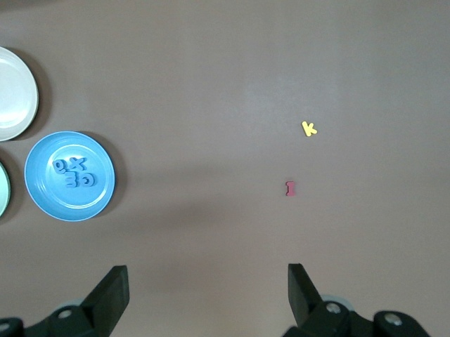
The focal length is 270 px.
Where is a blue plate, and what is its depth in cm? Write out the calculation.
Location: (69, 170)
Endpoints: (24, 176), (114, 176)
Apparent span = 114 - 24 = 90 px
Real span ≈ 19.7 cm
Depth = focal length × real span / apparent span = 270 × 19.7 / 90 = 59.1 cm
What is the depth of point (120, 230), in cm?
62.4
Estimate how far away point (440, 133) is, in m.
0.577
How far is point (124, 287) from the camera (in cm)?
14.4
